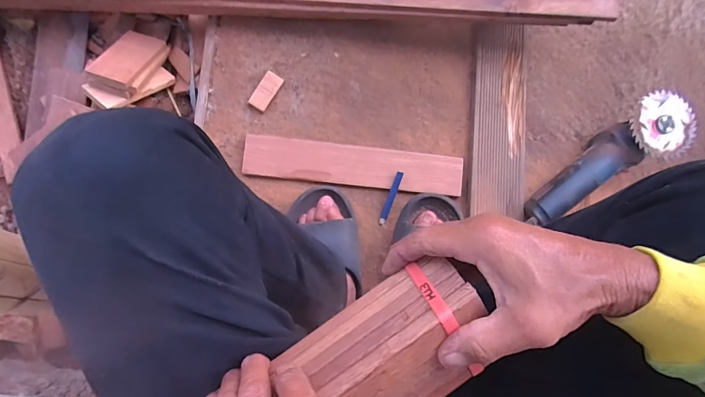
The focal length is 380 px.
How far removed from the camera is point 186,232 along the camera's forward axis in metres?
0.215

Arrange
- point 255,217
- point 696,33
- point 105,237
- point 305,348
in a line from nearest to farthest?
1. point 105,237
2. point 305,348
3. point 255,217
4. point 696,33

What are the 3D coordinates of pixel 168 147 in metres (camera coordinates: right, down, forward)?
(-0.103, -0.029, 0.211)

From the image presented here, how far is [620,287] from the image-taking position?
20.0 centimetres

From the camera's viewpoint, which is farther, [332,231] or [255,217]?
[332,231]

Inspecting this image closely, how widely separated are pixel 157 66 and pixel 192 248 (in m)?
0.545

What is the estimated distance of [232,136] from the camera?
610 mm

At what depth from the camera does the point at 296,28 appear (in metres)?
0.646

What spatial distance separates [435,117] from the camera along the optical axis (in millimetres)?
648

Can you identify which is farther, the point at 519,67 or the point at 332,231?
the point at 519,67

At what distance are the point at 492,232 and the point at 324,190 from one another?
15.13 inches

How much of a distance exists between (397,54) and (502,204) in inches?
12.27

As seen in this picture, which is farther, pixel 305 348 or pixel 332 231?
pixel 332 231

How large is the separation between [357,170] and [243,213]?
0.361 m

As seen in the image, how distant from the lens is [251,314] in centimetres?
24.8

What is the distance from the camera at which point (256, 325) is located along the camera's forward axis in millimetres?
251

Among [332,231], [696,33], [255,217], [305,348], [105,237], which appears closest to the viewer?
[105,237]

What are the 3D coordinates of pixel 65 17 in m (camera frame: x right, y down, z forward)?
(-0.488, -0.307, 0.640)

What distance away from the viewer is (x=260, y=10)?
618mm

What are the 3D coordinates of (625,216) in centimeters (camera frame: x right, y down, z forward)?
(20.9, 1.4, 28.8)

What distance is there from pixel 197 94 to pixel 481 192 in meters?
0.497

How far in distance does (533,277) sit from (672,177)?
6.15 inches

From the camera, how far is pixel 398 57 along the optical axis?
2.154ft
